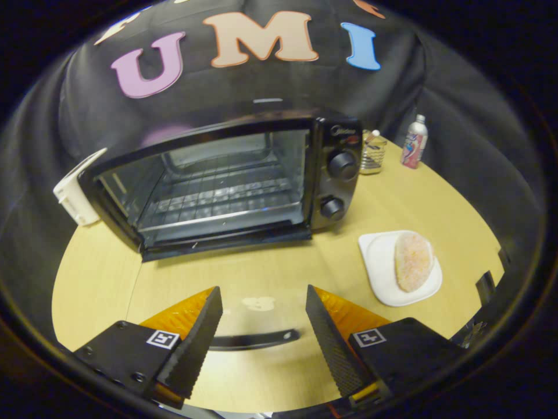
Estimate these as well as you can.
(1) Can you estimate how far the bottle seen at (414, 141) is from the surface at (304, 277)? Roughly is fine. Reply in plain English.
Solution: approx 546 millimetres
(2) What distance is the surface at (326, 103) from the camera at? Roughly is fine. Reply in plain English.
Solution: Around 590 millimetres.
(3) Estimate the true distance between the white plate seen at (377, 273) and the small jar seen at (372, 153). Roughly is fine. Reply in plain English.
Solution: I get 325 millimetres.
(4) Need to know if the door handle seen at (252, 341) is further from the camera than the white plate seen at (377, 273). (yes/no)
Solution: No.
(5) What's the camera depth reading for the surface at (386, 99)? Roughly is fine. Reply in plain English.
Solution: Around 591 millimetres.
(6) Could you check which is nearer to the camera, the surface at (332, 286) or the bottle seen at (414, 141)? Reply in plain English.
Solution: The surface at (332, 286) is nearer the lens.
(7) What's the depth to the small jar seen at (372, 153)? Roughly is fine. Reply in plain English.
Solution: The camera is 406 millimetres from the small jar seen at (372, 153).
